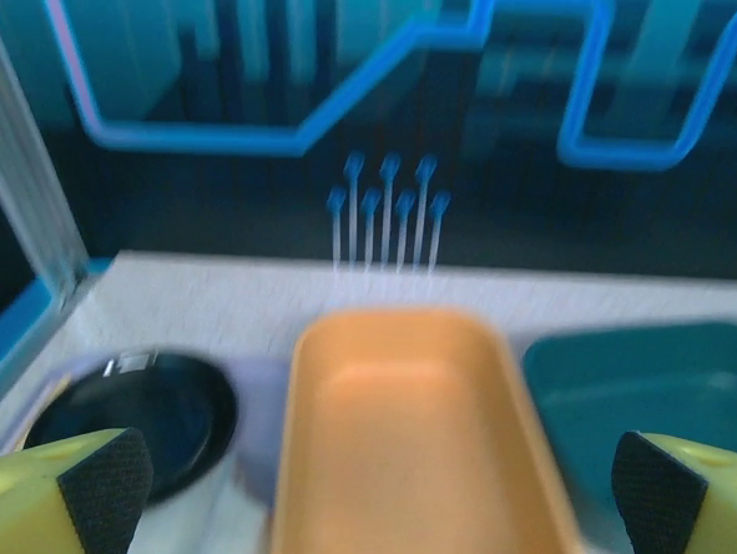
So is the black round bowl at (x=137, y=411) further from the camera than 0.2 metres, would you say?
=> yep
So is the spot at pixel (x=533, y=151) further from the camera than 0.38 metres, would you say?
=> yep
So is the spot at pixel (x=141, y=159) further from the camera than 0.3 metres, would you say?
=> yep
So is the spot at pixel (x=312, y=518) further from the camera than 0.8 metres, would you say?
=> nope
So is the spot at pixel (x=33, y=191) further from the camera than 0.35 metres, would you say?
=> yep
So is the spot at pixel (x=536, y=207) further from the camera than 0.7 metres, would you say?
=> nope
